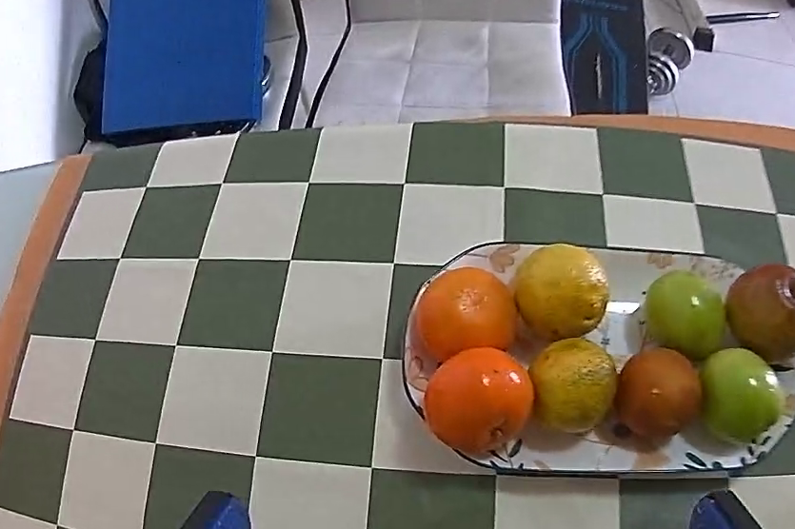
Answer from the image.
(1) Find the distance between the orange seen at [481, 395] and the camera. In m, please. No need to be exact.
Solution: 0.31
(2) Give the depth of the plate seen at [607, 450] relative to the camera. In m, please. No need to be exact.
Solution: 0.35
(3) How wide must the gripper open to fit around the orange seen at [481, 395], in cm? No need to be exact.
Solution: 6
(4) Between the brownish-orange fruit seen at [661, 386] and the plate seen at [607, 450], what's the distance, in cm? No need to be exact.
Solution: 6
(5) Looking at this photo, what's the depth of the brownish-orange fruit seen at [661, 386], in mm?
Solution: 325
